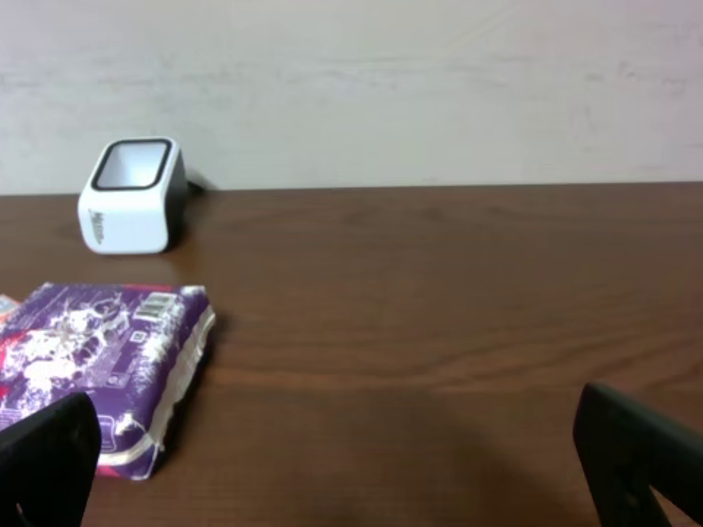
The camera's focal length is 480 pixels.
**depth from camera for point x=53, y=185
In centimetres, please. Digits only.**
60.0

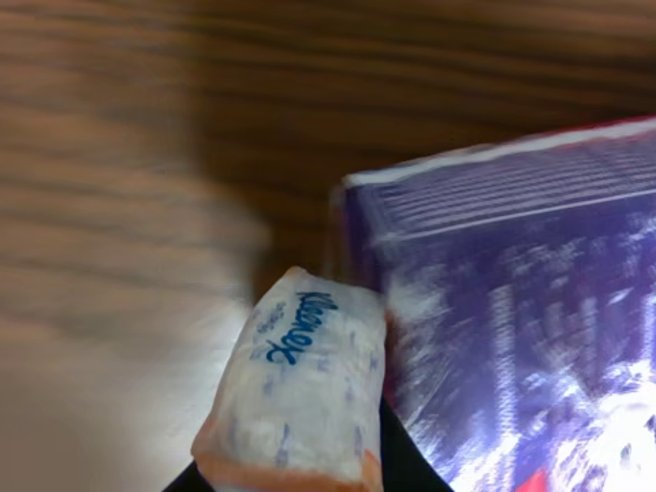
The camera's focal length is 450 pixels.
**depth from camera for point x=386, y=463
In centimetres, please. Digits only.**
6.1

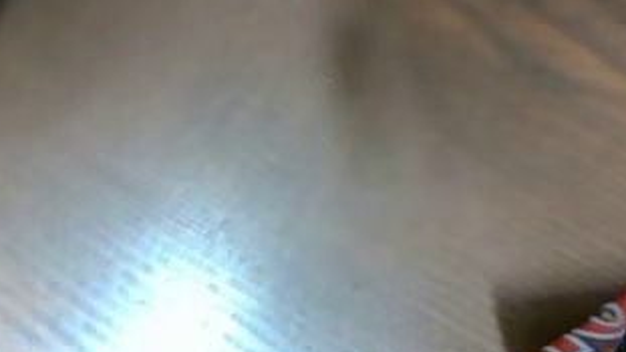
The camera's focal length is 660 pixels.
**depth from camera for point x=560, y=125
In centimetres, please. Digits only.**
24.1

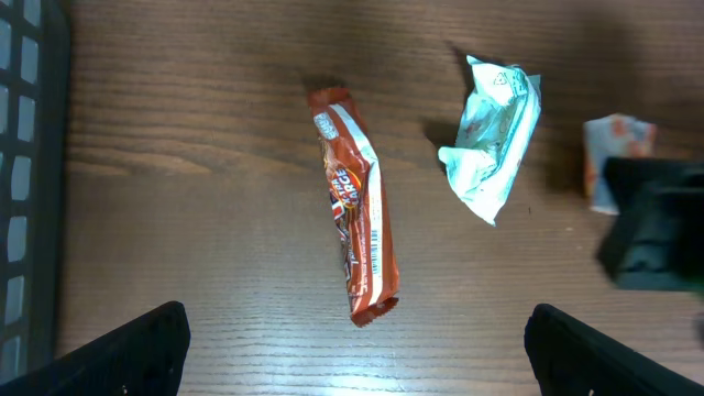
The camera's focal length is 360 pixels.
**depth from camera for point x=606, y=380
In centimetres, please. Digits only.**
6.6

